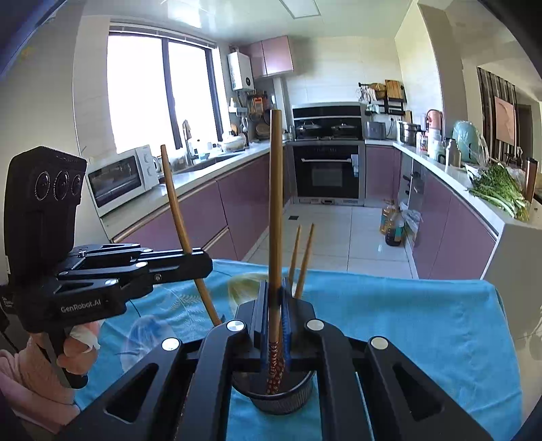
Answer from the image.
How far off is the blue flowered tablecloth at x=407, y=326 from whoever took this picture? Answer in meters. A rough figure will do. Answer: Approx. 0.25 m
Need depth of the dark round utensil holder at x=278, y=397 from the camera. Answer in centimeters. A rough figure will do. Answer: Approx. 13 cm
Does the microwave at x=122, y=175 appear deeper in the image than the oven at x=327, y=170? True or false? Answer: False
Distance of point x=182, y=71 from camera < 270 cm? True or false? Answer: True
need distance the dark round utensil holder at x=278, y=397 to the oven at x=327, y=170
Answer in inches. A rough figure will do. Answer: Approx. 93 in
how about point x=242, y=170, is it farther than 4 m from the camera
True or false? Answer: False
